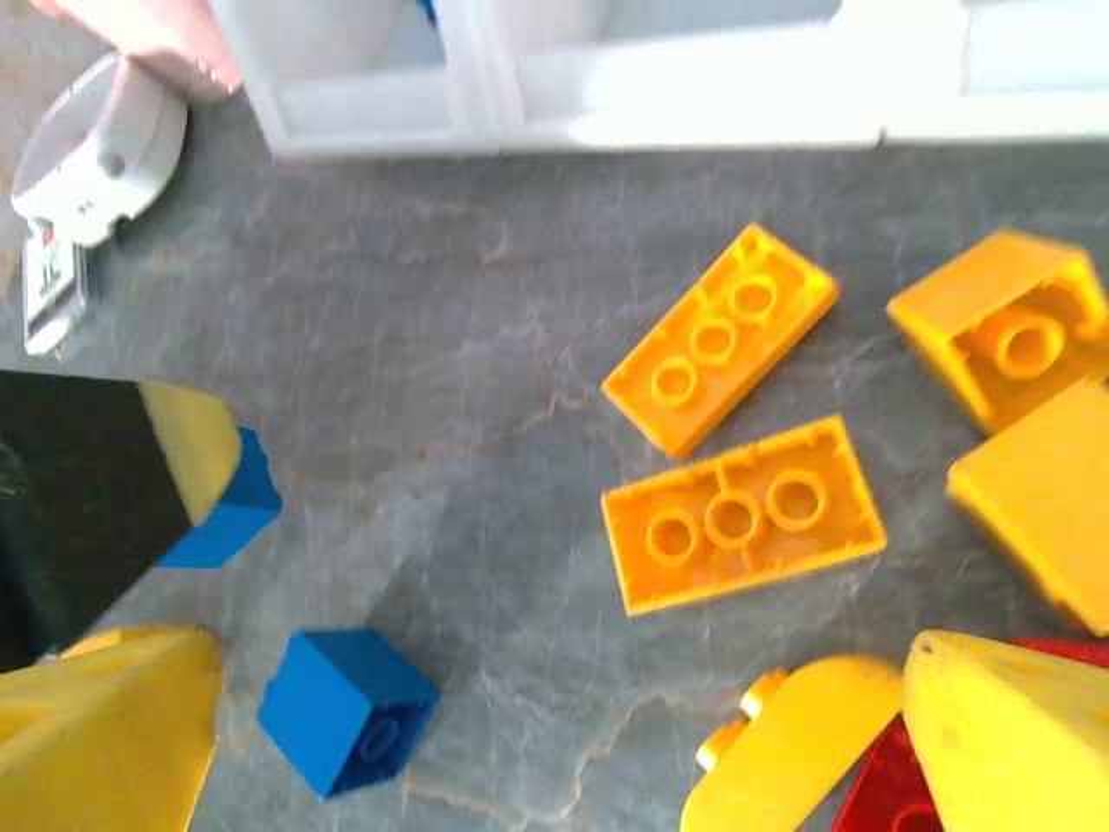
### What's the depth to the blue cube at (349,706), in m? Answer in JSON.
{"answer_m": 0.193}

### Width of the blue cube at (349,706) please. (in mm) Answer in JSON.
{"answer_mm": 53}

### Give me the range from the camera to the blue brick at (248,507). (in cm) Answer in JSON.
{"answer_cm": 19.3}

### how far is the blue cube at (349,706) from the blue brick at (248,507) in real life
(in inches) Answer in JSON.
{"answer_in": 2.5}

